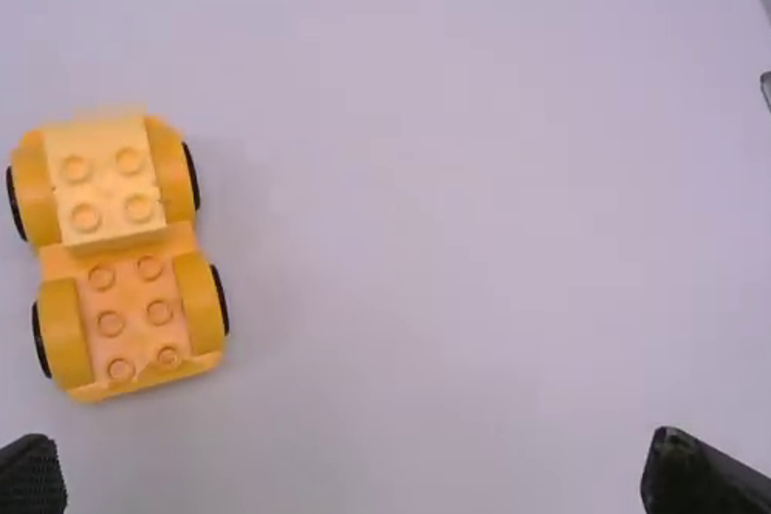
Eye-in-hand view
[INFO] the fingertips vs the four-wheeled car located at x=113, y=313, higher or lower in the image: lower
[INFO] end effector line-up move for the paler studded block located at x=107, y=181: 77 mm to the left / 7 mm up
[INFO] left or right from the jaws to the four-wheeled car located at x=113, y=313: left
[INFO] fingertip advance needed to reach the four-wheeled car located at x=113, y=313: 99 mm
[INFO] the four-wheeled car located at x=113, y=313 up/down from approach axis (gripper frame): 35 mm down
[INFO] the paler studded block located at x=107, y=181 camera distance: 192 mm
